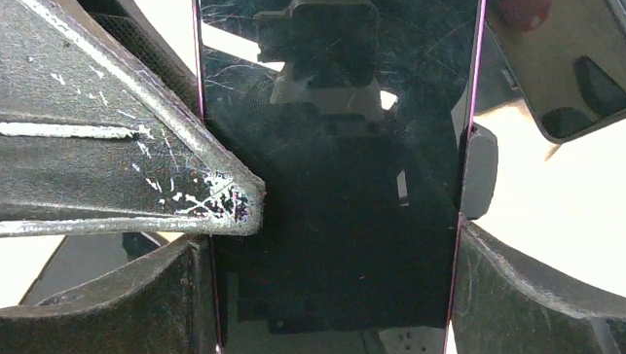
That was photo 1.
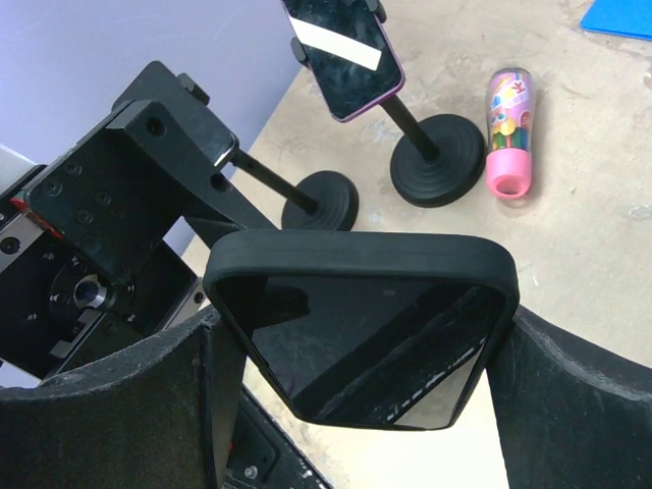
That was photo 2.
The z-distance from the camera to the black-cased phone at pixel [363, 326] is 11.3 centimeters.
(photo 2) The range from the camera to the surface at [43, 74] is 54.5 centimeters.
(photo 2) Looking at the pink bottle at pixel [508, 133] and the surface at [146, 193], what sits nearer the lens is the surface at [146, 193].
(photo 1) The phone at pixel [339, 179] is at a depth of 11.2 centimeters.
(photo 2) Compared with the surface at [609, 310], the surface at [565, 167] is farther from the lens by 6.2 centimeters.
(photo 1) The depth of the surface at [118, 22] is 12.6 centimeters.
